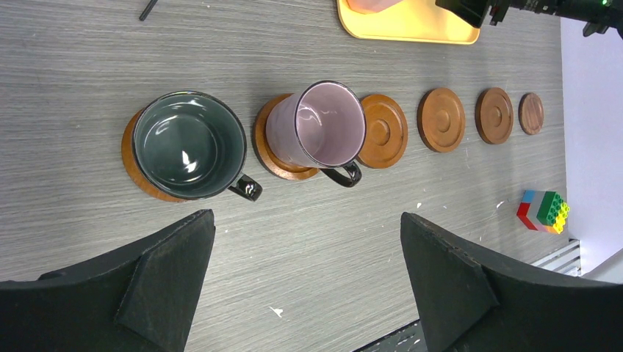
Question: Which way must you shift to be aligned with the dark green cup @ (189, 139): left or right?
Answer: Left.

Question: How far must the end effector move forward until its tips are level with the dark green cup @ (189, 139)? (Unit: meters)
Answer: Approximately 0.163 meters.

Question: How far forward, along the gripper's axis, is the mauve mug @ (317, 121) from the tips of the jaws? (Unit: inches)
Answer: Approximately 9.2 inches.

